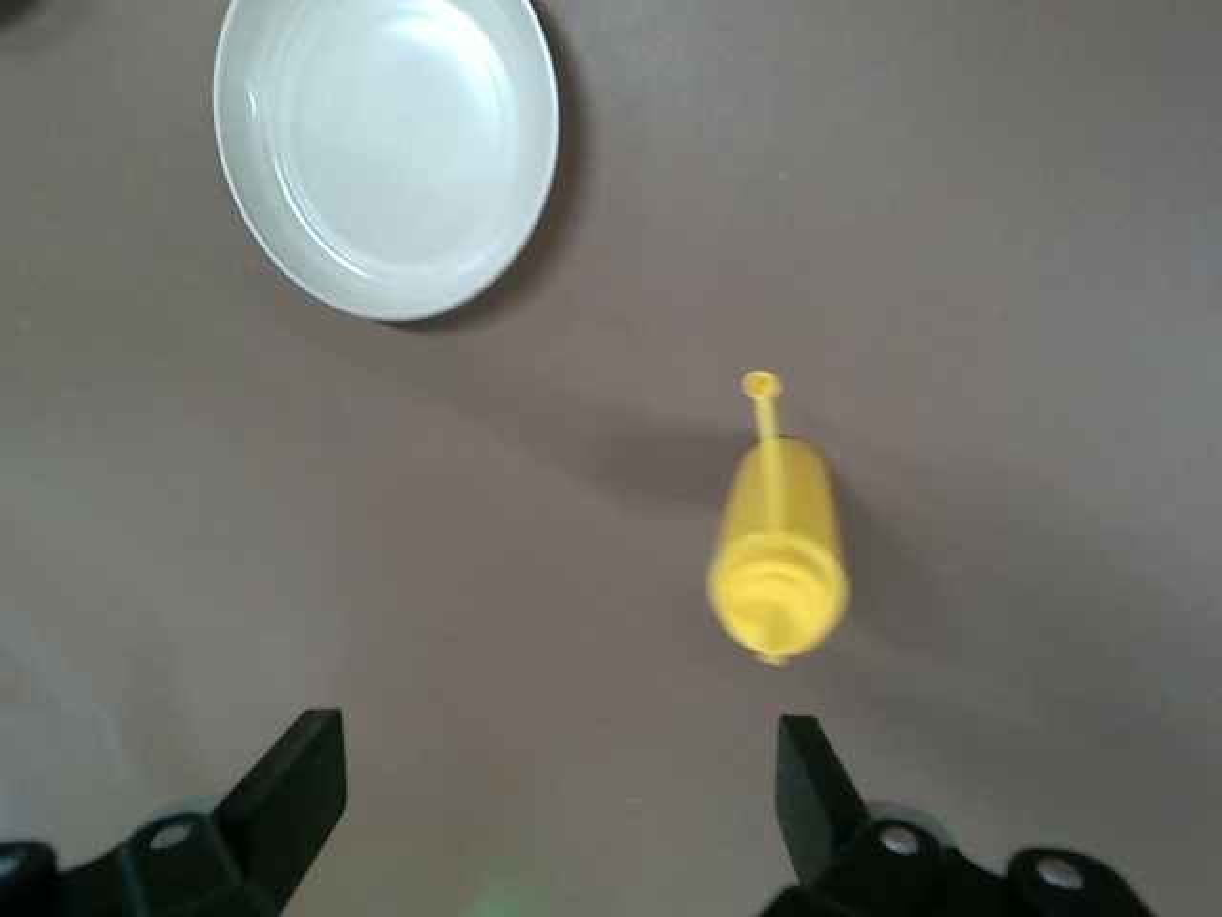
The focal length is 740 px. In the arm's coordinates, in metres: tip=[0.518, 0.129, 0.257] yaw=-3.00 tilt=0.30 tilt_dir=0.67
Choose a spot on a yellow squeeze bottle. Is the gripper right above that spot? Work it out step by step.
Yellow squeeze bottle: pixel (778, 583)
Going straight down, the gripper lands at: (711, 448)
Offset right in the image ≈ 0.042 m
Offset up in the image ≈ -0.009 m
Image right, in the arm's axes = (cos(yaw), sin(yaw)) = (cos(-3.00), sin(-3.00)) = (-0.990, -0.141)
Image up, in the arm's axes = (-sin(yaw), cos(yaw)) = (0.141, -0.990)
Move = offset right × image right + offset up × image up = 0.042 × (-0.990, -0.141) + (-0.009) × (0.141, -0.990) = (-0.043, 0.003) m
Target = tip + move = (0.518, 0.129) + (-0.043, 0.003) = (0.475, 0.132) m
Distance to move = √((-0.043)² + 0.003²) = 0.043 m
Lined up (within 0.02 m)? 0.043 ≥ 0.02, so no
